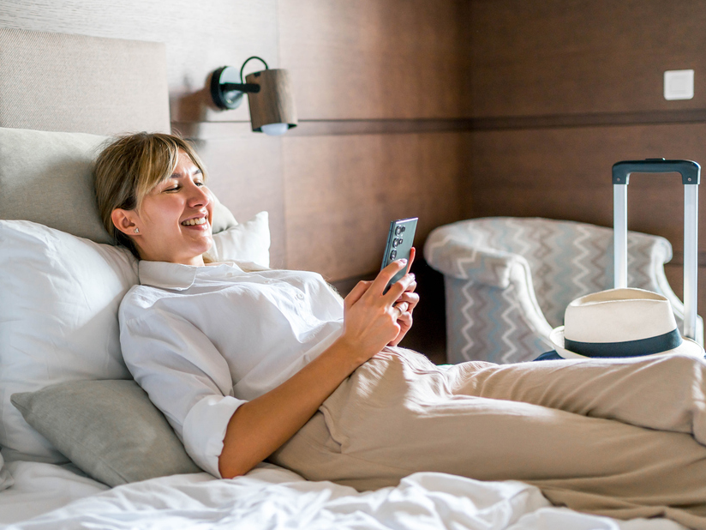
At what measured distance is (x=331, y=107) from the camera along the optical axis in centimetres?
293

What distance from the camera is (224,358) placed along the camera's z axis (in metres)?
1.51

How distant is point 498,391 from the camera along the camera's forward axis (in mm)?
1411

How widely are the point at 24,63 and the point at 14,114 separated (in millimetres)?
115

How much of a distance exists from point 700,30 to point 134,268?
258 centimetres

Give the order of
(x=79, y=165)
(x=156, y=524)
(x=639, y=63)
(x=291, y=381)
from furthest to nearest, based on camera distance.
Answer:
1. (x=639, y=63)
2. (x=79, y=165)
3. (x=291, y=381)
4. (x=156, y=524)

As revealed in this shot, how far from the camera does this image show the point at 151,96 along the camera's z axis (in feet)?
6.78

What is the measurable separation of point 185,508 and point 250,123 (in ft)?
5.33

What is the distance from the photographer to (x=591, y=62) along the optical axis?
138 inches

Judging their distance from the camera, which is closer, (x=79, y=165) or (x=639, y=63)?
(x=79, y=165)

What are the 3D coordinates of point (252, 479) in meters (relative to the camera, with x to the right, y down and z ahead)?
(-0.16, 0.34, 1.28)

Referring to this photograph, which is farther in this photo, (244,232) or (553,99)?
(553,99)

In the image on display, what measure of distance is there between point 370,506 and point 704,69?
278cm

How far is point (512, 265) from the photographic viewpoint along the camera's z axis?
282cm

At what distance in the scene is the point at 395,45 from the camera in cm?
325

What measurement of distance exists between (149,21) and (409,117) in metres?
1.40

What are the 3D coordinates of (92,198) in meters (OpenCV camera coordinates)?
(-0.55, -0.14, 1.70)

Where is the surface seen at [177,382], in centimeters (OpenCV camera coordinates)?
(-29, 20, 136)

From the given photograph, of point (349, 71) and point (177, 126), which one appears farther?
point (349, 71)

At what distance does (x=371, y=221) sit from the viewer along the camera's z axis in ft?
10.4

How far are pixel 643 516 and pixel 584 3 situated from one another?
284 centimetres

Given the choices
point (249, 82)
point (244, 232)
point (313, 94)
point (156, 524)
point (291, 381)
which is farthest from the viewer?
point (313, 94)

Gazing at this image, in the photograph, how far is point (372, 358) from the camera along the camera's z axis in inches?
57.8
